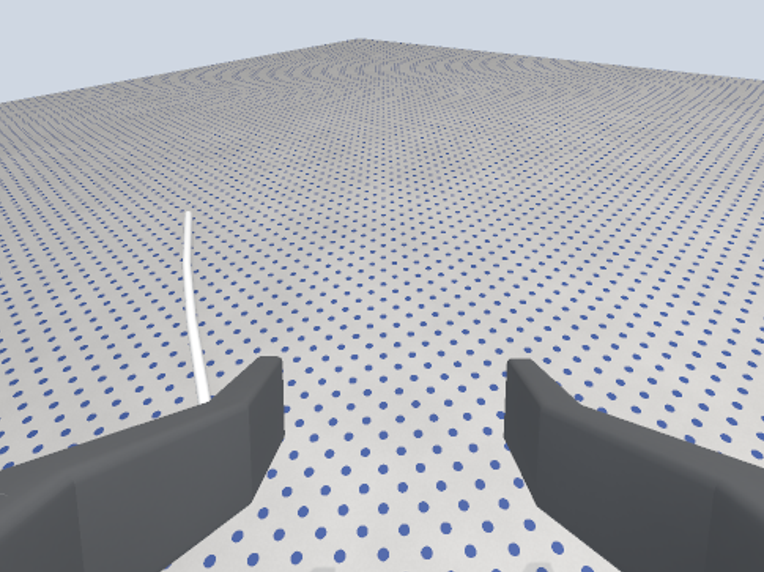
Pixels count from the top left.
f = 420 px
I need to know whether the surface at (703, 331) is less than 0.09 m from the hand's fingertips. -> No
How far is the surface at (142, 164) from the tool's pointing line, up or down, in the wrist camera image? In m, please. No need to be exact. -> Looking through the wrist camera, the vertical separation between the gripper's forward line and the surface at (142, 164) is 0.09 m up.
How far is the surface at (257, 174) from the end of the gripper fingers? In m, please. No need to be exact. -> The distance separating the surface at (257, 174) from the fingertips is 0.32 m.
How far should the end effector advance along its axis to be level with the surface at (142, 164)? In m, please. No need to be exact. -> To be level with the surface at (142, 164), the gripper must still advance 0.31 m.
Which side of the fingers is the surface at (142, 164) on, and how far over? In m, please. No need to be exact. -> The side offset from the fingertips to the surface at (142, 164) works out to 0.25 m left.
